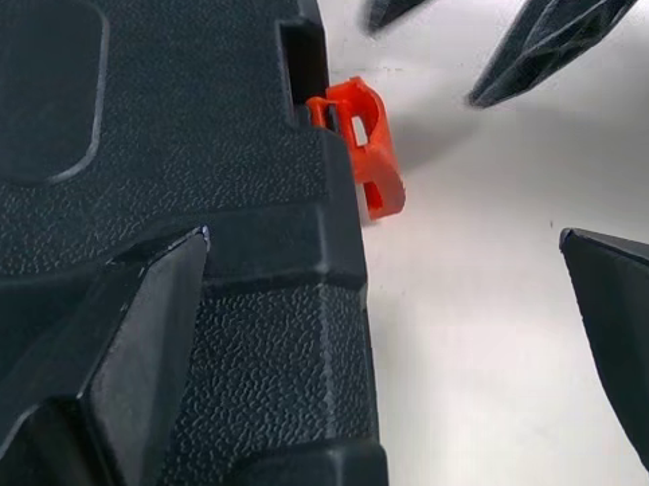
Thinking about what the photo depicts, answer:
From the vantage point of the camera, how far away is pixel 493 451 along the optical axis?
0.14 meters

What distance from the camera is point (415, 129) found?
7.41 inches

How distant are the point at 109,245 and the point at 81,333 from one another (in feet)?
0.14

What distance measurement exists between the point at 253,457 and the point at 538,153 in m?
0.15

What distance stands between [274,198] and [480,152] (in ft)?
0.33

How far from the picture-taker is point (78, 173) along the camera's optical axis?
0.12 metres

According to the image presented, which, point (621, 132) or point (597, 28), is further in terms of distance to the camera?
point (621, 132)

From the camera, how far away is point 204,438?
0.09 m

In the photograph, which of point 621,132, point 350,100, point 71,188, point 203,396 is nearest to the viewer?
point 203,396

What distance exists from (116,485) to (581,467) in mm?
120

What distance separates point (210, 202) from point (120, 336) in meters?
0.05

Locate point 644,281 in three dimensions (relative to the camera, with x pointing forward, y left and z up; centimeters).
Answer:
(7.5, -4.7, -0.6)

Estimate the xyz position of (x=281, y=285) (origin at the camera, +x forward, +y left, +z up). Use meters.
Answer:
(0.104, 0.008, -0.008)

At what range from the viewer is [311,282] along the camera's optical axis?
10.5 centimetres

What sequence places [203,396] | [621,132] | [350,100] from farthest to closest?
[621,132]
[350,100]
[203,396]

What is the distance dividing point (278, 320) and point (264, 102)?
2.18 inches

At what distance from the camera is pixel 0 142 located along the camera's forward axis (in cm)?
12.1

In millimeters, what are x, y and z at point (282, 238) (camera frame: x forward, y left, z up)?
(108, 8, 1)

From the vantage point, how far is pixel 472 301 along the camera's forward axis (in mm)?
158

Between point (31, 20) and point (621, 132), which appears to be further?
point (621, 132)

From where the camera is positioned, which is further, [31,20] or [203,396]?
[31,20]

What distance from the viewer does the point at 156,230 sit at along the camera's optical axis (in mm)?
105

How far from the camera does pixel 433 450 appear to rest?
0.447 ft
